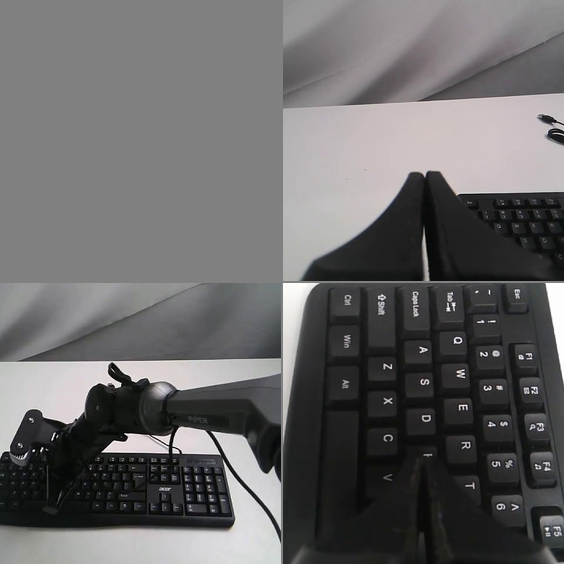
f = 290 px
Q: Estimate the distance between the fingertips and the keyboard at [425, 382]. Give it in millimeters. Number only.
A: 57
